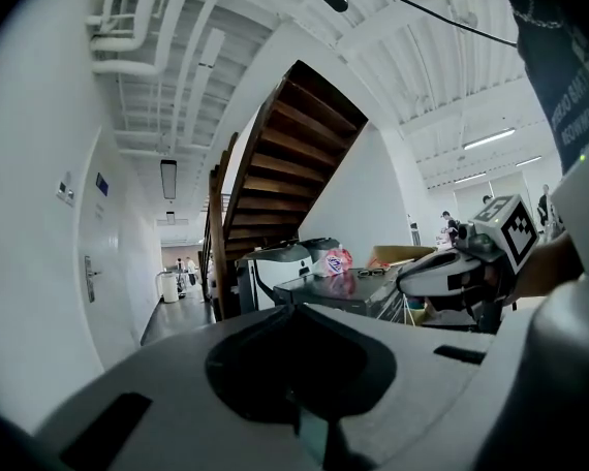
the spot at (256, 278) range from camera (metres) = 1.27
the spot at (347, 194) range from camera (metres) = 2.02
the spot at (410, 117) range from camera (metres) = 1.66
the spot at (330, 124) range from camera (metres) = 1.58
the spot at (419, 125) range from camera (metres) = 1.64
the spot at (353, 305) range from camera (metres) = 0.52
